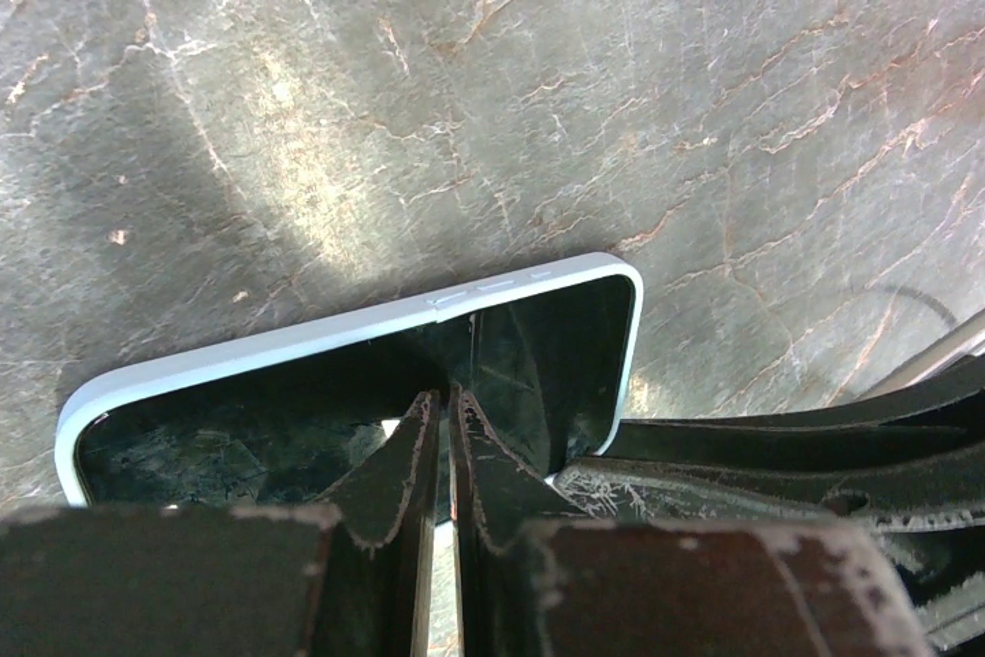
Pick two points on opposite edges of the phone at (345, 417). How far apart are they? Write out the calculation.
Physical size ≈ 15.2 cm
Edge pixels: (64, 487), (632, 347)
Size in pixels = √((632 - 64)² + (487 - 347)²) = 585 px
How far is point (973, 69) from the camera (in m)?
0.236
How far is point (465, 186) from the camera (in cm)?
14.3
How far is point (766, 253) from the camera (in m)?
0.221
